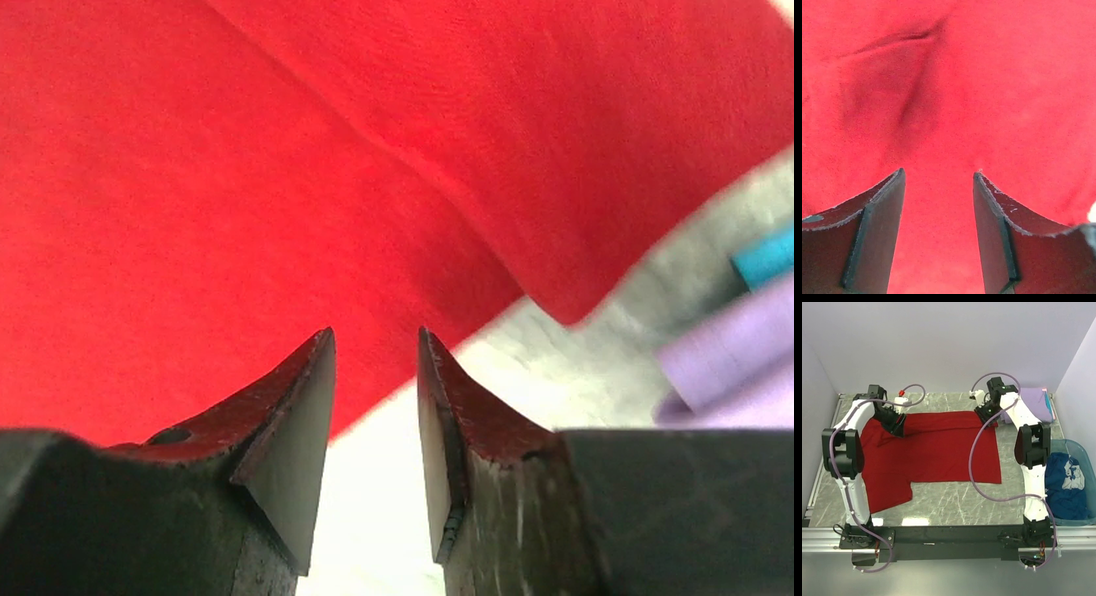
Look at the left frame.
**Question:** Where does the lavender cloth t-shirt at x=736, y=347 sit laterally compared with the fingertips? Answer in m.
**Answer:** Right 0.111 m

